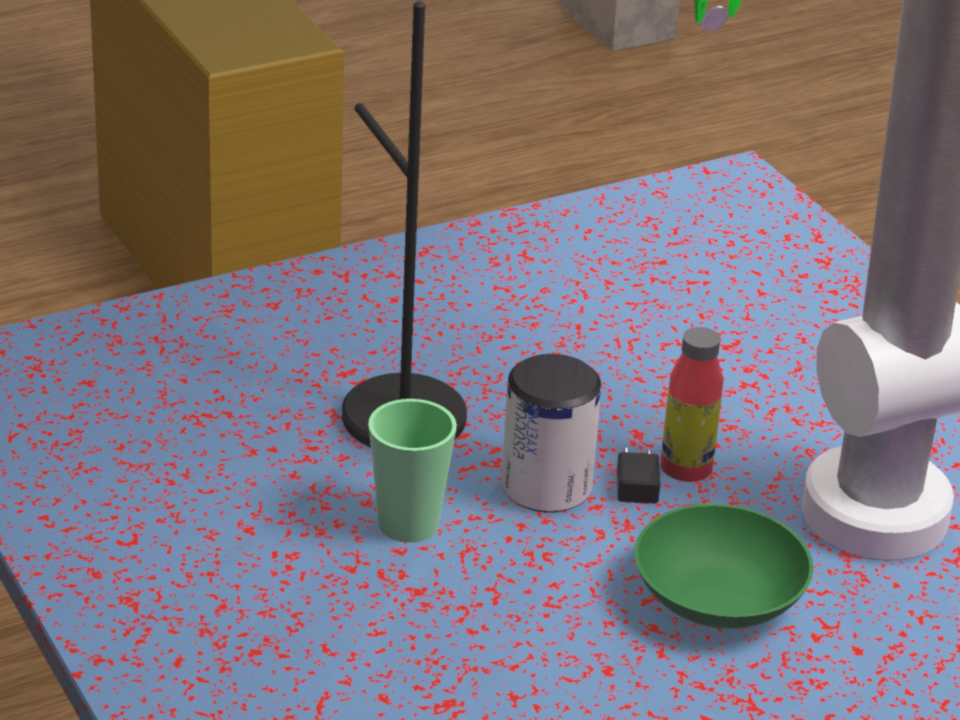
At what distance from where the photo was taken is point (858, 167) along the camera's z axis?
3824 mm

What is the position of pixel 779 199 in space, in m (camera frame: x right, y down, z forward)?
(0.295, -0.158, 2.384)

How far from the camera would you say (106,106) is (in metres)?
3.44

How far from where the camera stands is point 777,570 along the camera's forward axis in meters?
1.88

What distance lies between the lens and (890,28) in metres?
4.24

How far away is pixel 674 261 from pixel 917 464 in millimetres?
445

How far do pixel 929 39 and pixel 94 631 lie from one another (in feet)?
2.45

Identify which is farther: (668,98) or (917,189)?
(668,98)

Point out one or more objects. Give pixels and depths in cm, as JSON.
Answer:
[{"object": "coin", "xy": [714, 18], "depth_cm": 204.5}, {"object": "cup", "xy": [410, 466], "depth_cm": 185.8}]

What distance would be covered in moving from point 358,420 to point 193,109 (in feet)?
3.90

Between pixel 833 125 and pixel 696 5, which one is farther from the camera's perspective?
pixel 833 125

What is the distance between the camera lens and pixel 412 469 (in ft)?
6.10

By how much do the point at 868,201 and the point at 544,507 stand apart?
1.91 m

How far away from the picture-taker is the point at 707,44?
163.62 inches

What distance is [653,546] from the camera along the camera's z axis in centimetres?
188.2

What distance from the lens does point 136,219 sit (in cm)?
343.9

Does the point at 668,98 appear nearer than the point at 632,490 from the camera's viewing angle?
No

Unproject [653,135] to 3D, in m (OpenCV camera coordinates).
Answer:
(0.278, -0.359, 3.879)
